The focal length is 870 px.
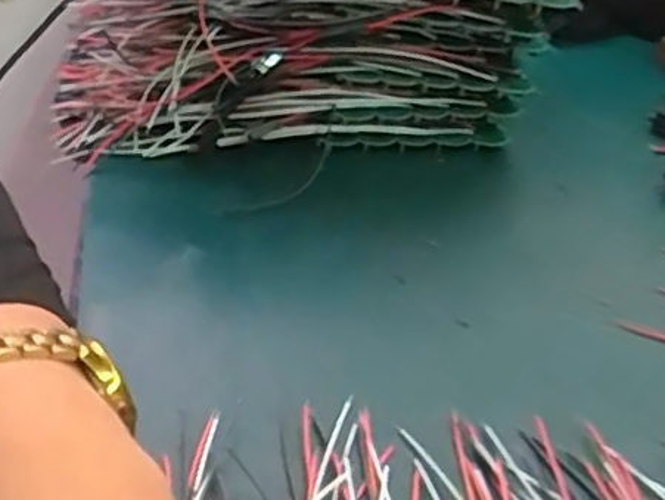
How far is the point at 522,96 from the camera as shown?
1.435 ft

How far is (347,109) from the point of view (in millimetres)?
424

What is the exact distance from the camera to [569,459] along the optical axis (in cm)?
30.1

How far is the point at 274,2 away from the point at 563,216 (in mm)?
162

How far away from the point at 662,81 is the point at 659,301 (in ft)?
0.62

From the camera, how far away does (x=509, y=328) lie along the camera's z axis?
0.35 m

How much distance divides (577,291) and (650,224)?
6.4cm

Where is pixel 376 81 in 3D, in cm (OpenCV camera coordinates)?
(2.0, -8.2, 42.5)

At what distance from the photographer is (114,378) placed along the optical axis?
247mm

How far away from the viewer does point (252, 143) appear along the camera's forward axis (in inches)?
16.76

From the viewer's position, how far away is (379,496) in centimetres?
28.1

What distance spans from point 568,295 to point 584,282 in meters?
0.01

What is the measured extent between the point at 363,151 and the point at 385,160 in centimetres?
1.2

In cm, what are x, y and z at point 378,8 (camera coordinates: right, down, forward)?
(2.1, -11.4, 40.6)

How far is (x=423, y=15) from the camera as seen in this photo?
41.0 centimetres

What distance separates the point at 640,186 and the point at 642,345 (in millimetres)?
113

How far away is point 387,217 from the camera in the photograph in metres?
0.39

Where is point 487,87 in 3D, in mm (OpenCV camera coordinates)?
(73, -80, 434)
